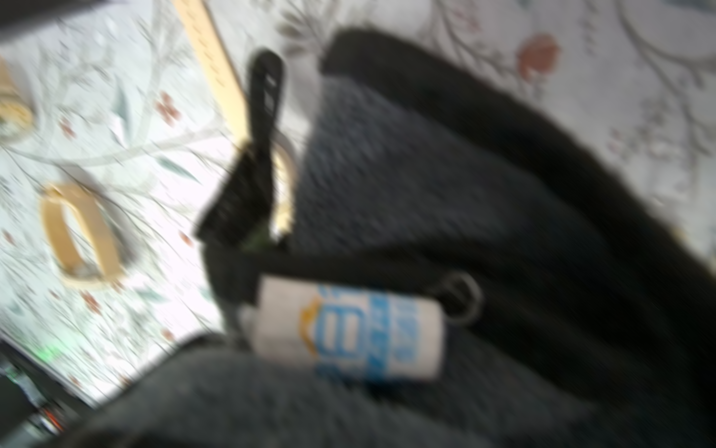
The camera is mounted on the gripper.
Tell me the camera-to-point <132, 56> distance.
15.1 cm

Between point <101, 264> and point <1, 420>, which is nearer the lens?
point <101, 264>

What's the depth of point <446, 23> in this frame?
11.5 cm

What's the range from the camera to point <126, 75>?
15.5 cm

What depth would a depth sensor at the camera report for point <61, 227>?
18.7 cm

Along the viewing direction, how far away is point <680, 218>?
11.6 cm

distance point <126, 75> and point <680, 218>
24.0 cm

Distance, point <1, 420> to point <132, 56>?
38.4 cm

